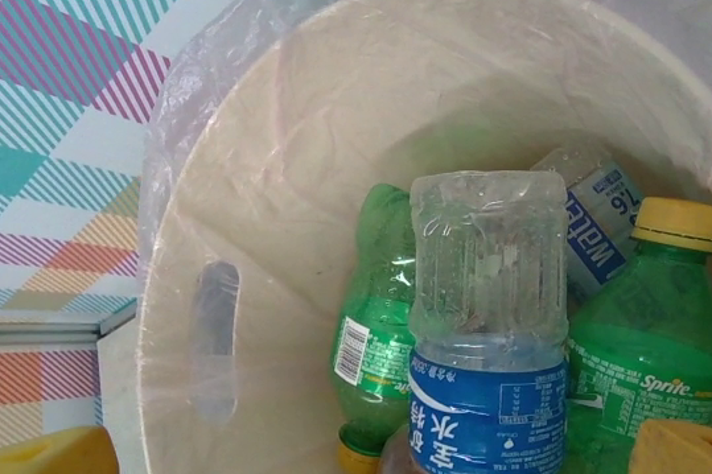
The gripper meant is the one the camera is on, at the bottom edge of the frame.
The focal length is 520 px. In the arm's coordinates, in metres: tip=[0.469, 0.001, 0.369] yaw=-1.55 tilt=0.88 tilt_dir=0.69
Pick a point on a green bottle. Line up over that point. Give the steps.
Green bottle: pixel (374, 341)
Where the gripper would land: (587, 398)
Offset right in the image: about -0.095 m
Offset up in the image: about 0.025 m
Image right, in the arm's axes = (cos(yaw), sin(yaw)) = (cos(-1.55), sin(-1.55)) = (0.021, -1.000)
Image up, in the arm's axes = (-sin(yaw), cos(yaw)) = (1.000, 0.021)
Move = offset right * image right + offset up * image up = -0.095 * (0.021, -1.000) + 0.025 * (1.000, 0.021) = (0.023, 0.096) m
Goal = tip + move = (0.469, 0.001) + (0.023, 0.096) = (0.492, 0.097) m
Length of the move = sqrt(0.023^2 + 0.096^2) = 0.099 m
Lined up already (within 0.02 m)? 0.099 >= 0.02, so no
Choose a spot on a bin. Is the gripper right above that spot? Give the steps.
Bin: pixel (394, 62)
Where the gripper would land: (587, 398)
Offset right in the image: about -0.055 m
Offset up in the image: about 0.143 m
Image right, in the arm's axes = (cos(yaw), sin(yaw)) = (cos(-1.55), sin(-1.55)) = (0.021, -1.000)
Image up, in the arm's axes = (-sin(yaw), cos(yaw)) = (1.000, 0.021)
Move = offset right * image right + offset up * image up = -0.055 * (0.021, -1.000) + 0.143 * (1.000, 0.021) = (0.142, 0.058) m
Goal = tip + move = (0.469, 0.001) + (0.142, 0.058) = (0.611, 0.059) m
Length of the move = sqrt(0.142^2 + 0.058^2) = 0.153 m
Lined up (within 0.02 m)? 0.153 >= 0.02, so no
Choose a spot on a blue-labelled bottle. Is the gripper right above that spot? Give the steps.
Blue-labelled bottle: pixel (489, 313)
Where the gripper would land: (587, 398)
Offset right in the image: about -0.022 m
Offset up in the image: about 0.033 m
Image right, in the arm's axes = (cos(yaw), sin(yaw)) = (cos(-1.55), sin(-1.55)) = (0.021, -1.000)
Image up, in the arm's axes = (-sin(yaw), cos(yaw)) = (1.000, 0.021)
Move = offset right * image right + offset up * image up = -0.022 * (0.021, -1.000) + 0.033 * (1.000, 0.021) = (0.033, 0.023) m
Goal = tip + move = (0.469, 0.001) + (0.033, 0.023) = (0.502, 0.024) m
Length of the move = sqrt(0.033^2 + 0.023^2) = 0.040 m
Lined up (within 0.02 m)? 0.040 >= 0.02, so no
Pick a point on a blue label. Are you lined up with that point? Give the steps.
Blue label: pixel (489, 429)
Where the gripper would land: (587, 398)
Offset right in the image: about -0.025 m
Offset up in the image: about -0.009 m
Image right, in the arm's axes = (cos(yaw), sin(yaw)) = (cos(-1.55), sin(-1.55)) = (0.021, -1.000)
Image up, in the arm's axes = (-sin(yaw), cos(yaw)) = (1.000, 0.021)
Move = offset right * image right + offset up * image up = -0.025 * (0.021, -1.000) + (-0.009) * (1.000, 0.021) = (-0.010, 0.025) m
Goal = tip + move = (0.469, 0.001) + (-0.010, 0.025) = (0.459, 0.026) m
Length of the move = sqrt((-0.010)^2 + 0.025^2) = 0.027 m
Lined up (within 0.02 m)? 0.027 >= 0.02, so no
